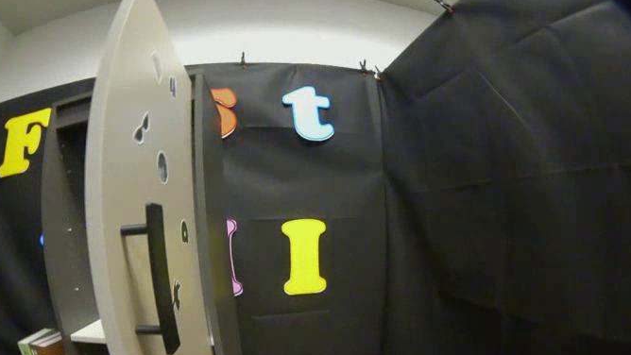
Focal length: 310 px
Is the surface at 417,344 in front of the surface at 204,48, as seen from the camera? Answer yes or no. Yes.
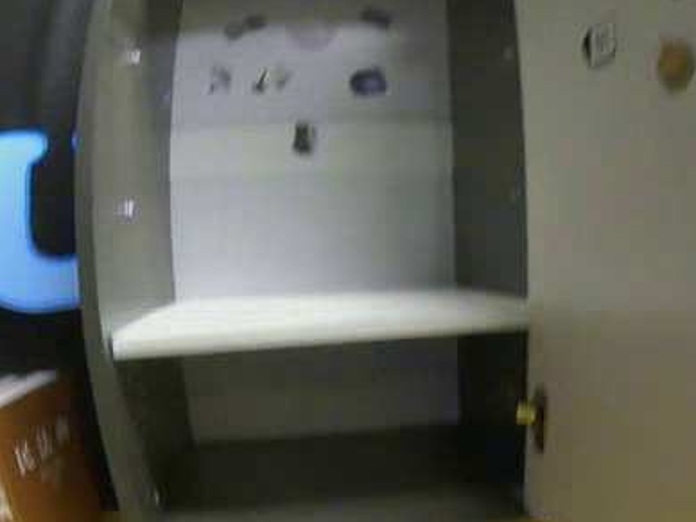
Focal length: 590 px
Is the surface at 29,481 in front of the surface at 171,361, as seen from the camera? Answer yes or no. Yes.
